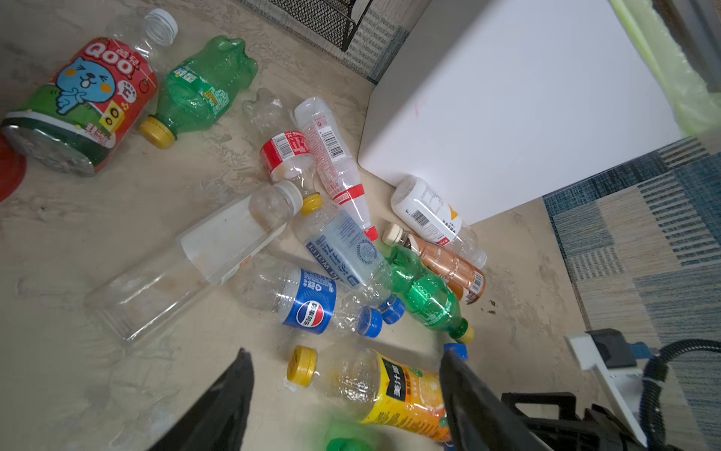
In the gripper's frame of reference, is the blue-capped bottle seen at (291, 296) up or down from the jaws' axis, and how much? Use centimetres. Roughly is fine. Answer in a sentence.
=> The gripper's vertical error to the blue-capped bottle seen at (291, 296), expressed in its own frame, is 8 centimetres down.
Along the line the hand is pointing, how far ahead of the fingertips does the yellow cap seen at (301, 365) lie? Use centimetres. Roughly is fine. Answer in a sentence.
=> Only counting the approach direction, the yellow cap seen at (301, 365) is forward of the fingertip plane by 9 centimetres.
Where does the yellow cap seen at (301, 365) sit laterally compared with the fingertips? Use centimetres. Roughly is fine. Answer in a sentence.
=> Taken left-right from the claw, the yellow cap seen at (301, 365) is located 4 centimetres left.
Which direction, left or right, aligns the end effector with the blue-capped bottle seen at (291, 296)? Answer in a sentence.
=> For alignment with the blue-capped bottle seen at (291, 296), the direction of travel is left.
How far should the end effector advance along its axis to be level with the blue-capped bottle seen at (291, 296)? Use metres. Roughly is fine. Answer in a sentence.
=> For the fingertips to be even with the blue-capped bottle seen at (291, 296), the arm must advance 0.12 metres.
